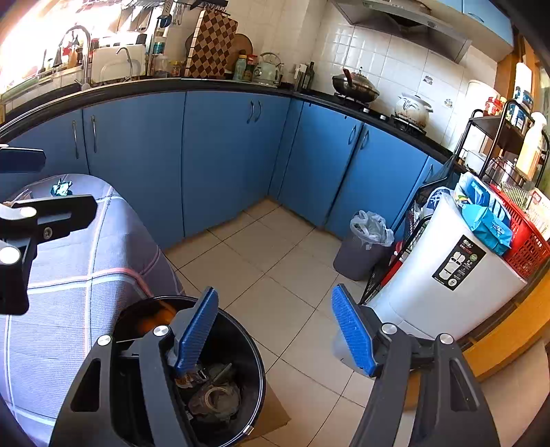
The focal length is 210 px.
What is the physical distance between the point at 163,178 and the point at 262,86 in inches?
26.06

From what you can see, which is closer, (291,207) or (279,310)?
(279,310)

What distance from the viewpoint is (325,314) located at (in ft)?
2.971

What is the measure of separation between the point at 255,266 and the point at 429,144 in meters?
1.331

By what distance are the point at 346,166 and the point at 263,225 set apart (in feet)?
1.984

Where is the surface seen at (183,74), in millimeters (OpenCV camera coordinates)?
(-488, -848, 809)

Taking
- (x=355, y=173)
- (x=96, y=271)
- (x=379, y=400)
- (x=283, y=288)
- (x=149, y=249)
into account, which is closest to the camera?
(x=379, y=400)

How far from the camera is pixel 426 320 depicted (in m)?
0.449

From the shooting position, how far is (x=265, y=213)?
4.575 ft

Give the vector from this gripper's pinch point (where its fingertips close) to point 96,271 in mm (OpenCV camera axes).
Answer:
(-210, 8, 50)

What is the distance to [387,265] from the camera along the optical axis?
102.0 cm

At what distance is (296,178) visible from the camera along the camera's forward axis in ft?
4.309

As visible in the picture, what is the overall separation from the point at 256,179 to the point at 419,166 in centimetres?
94.4

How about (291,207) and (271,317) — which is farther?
(291,207)

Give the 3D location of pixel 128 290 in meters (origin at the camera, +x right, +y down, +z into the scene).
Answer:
(-0.164, 0.063, 0.189)

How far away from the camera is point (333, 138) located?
1.044m

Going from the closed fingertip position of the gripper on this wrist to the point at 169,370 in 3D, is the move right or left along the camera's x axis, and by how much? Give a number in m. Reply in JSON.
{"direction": "left", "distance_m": 0.038}

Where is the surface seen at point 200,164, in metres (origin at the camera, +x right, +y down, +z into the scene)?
(-0.320, -0.298, 0.841)

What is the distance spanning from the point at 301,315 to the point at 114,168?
0.933m

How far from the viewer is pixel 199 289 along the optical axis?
865 mm

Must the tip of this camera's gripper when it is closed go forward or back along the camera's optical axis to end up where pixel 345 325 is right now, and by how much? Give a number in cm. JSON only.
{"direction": "back", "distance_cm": 3.7}

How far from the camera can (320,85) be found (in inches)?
54.23

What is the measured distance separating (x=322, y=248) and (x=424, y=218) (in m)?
0.746

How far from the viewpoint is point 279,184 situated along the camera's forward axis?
1.413 meters

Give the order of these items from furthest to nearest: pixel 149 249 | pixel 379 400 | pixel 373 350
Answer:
1. pixel 149 249
2. pixel 373 350
3. pixel 379 400

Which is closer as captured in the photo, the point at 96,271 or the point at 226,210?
the point at 96,271

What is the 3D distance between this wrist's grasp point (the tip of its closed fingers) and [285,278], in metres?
0.914
